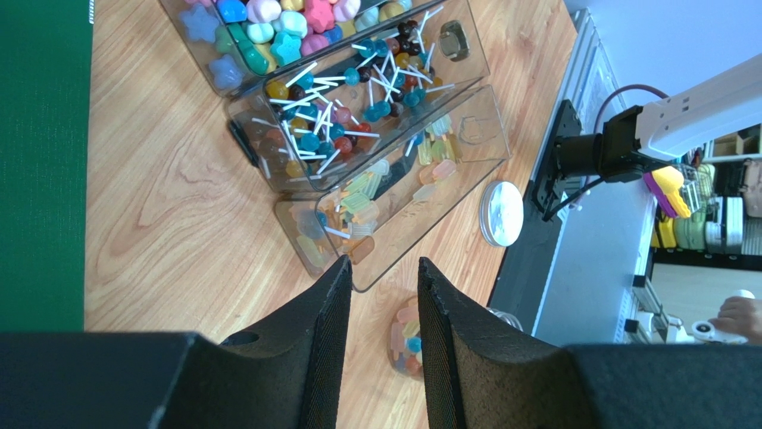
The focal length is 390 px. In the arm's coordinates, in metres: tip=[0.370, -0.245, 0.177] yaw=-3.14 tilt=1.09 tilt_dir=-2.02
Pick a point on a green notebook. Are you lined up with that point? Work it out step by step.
Green notebook: at (46, 40)
Spot straight below the gripper: (234, 251)
Error right in the image ~ -0.107 m
Error up in the image ~ 0.112 m
Image right, in the arm's axes = (cos(yaw), sin(yaw)) = (cos(-3.14), sin(-3.14)) = (-1.000, -0.002)
Image up, in the arm's axes = (-sin(yaw), cos(yaw)) = (0.002, -1.000)
Move = error right * image right + error up * image up = -0.107 * (-1.000, -0.002) + 0.112 * (0.002, -1.000) = (0.107, -0.112) m
Target = tip + move = (0.370, -0.245) + (0.107, -0.112) = (0.477, -0.357) m
Length of the move = sqrt(0.107**2 + (-0.112)**2) = 0.155 m
Lined up (within 0.02 m)? 0.155 >= 0.02, so no
